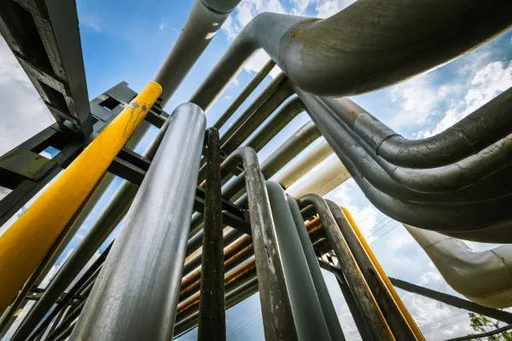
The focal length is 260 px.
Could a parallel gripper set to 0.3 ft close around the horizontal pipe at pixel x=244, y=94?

no

